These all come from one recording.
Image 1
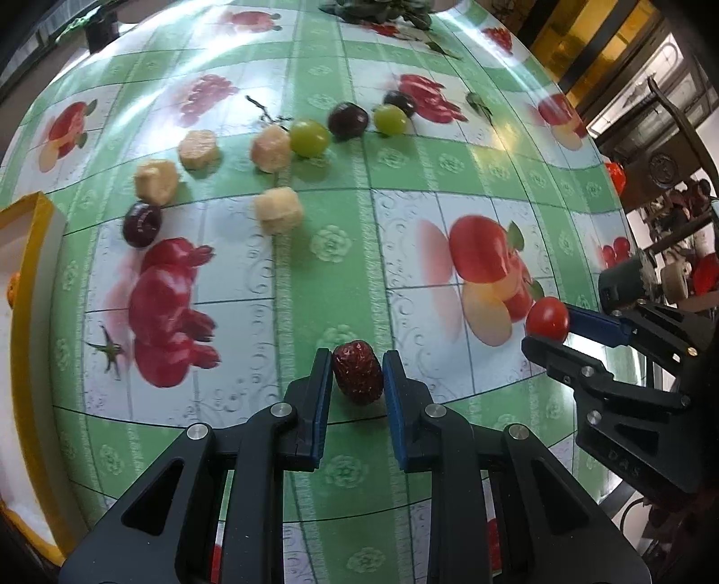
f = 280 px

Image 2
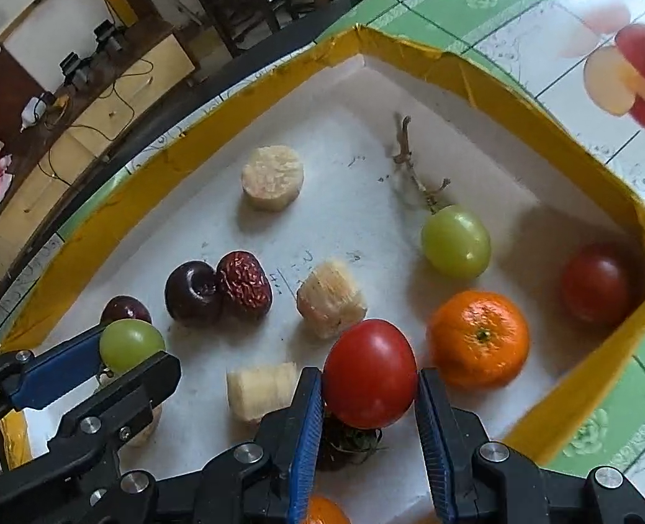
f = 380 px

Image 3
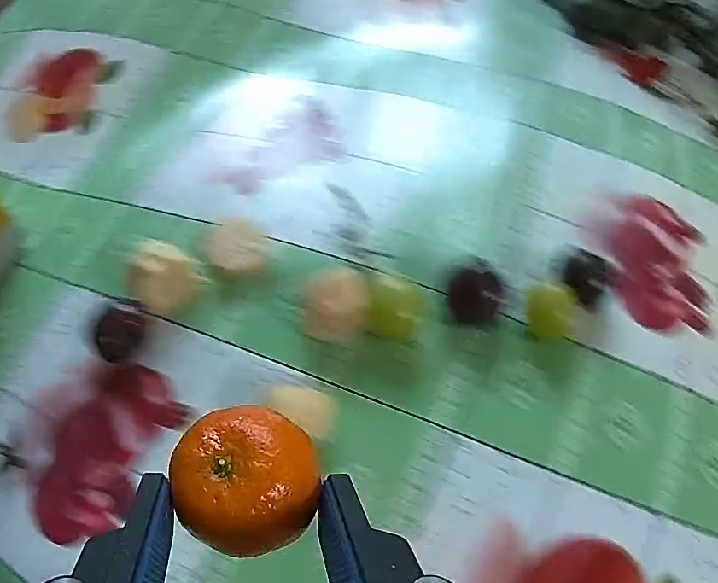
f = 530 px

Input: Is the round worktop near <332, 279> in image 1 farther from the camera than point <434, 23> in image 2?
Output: no
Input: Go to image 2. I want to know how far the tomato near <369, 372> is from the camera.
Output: 107 millimeters
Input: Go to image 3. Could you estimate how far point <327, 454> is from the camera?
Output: 194 millimeters
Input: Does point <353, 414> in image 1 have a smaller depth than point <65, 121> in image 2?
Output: yes
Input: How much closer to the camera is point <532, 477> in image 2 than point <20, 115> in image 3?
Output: 257 millimeters
